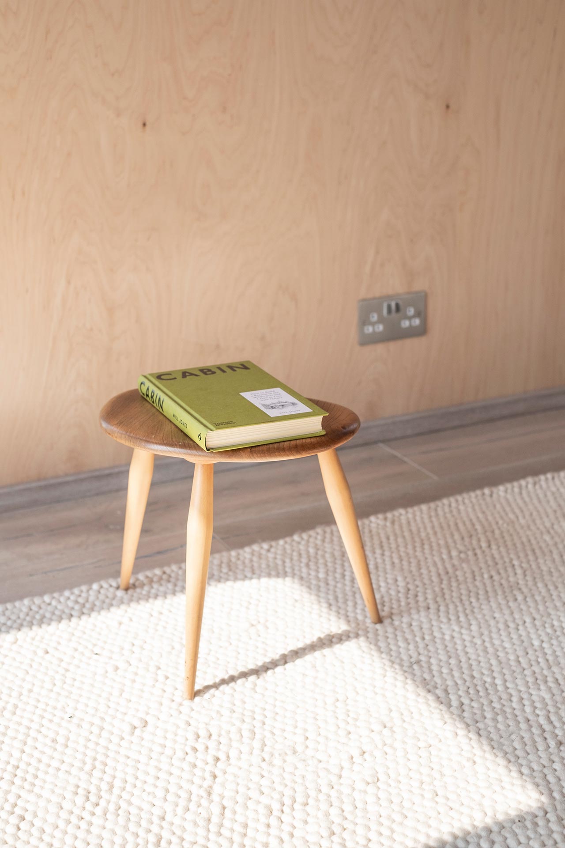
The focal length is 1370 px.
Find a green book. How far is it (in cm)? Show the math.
Pixel: (232, 404)
Edge pixels: (139, 389), (320, 422)
Apparent span = √((320 - 139)² + (422 - 389)²) = 184 px
Physical span ≈ 25.7 cm
Distance = focal length · physical span / apparent span = 1370 · 25.7 / 184 = 191.4 cm
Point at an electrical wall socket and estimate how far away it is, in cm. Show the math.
Pixel: (391, 317)
Edge pixels: (357, 327), (425, 308)
Apparent span = √((425 - 357)² + (327 - 308)²) = 71 px
Physical span ≈ 14.4 cm
Distance = focal length · physical span / apparent span = 1370 · 14.4 / 71 = 277.9 cm
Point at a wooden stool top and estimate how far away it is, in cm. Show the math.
Pixel: (174, 442)
Edge pixels: (103, 426), (354, 434)
Apparent span = √((354 - 103)² + (434 - 426)²) = 251 px
Physical span ≈ 35.0 cm
Distance = focal length · physical span / apparent span = 1370 · 35.0 / 251 = 191.0 cm
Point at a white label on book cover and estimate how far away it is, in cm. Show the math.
Pixel: (275, 402)
Edge pixels: (240, 393), (311, 410)
Apparent span = √((311 - 240)² + (410 - 393)²) = 73 px
Physical span ≈ 10.3 cm
Distance = focal length · physical span / apparent span = 1370 · 10.3 / 73 = 193.3 cm
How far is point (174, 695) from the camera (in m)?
1.903
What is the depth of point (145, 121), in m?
2.444
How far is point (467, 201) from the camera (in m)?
2.821
